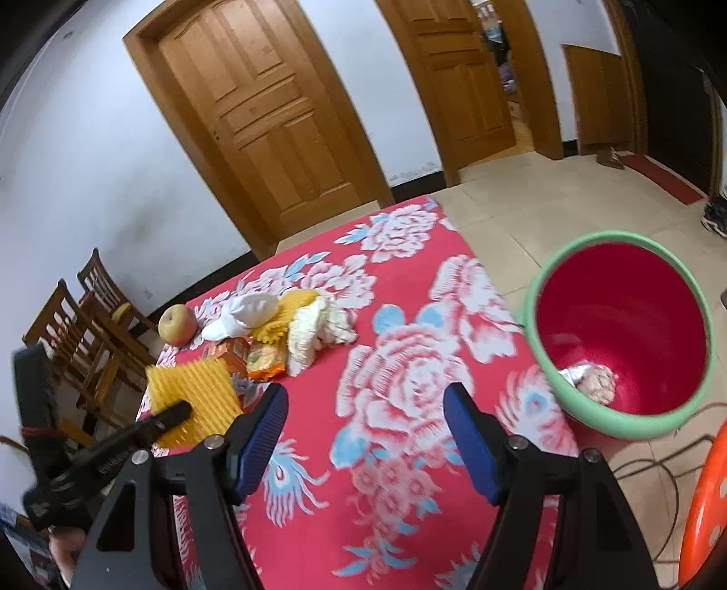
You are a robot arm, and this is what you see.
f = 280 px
- depth at the bin @ (541, 350) (meters): 0.210
- foreground pick, the apple @ (177, 325) vs the yellow foam netting @ (196, 390): yellow foam netting
- the surface at (257, 129) z-depth (meters): 1.361
- depth of the surface at (394, 202) (meters): 1.616
- farther target (the surface at (568, 126), the surface at (356, 427)): surface at (568, 126)
- range the apple @ (177, 325) to the bin @ (541, 350) (meters): 0.480
